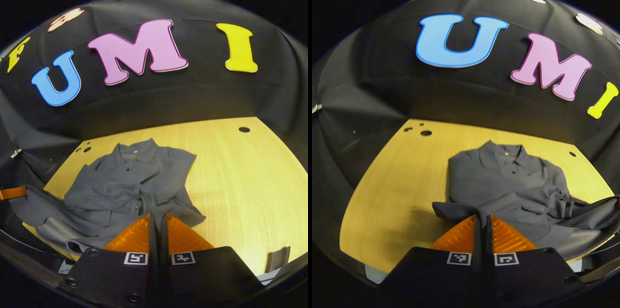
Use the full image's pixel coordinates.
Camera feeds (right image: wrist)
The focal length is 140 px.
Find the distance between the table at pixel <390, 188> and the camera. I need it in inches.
13.7in
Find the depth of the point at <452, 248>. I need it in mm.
76mm
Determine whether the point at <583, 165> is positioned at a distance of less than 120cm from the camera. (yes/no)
yes
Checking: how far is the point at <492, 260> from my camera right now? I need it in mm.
58mm
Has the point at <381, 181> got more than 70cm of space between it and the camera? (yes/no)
no
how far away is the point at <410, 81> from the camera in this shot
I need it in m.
0.464m
